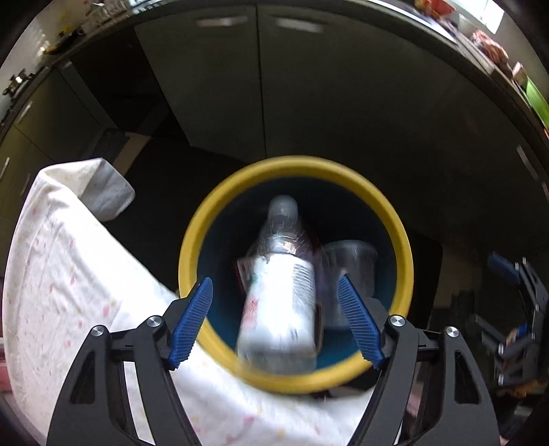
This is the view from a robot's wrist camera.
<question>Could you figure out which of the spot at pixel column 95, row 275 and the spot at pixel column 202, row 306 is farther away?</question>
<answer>the spot at pixel column 95, row 275</answer>
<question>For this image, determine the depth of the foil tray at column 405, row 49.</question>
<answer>This photo doesn't show any foil tray.</answer>
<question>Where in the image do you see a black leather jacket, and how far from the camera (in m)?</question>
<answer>I'd need a view that shows the black leather jacket, and this one doesn't.</answer>
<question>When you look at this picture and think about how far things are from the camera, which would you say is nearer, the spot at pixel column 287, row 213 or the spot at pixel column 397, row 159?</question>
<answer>the spot at pixel column 287, row 213</answer>
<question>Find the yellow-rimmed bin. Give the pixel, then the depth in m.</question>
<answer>column 399, row 240, 0.189 meters</answer>
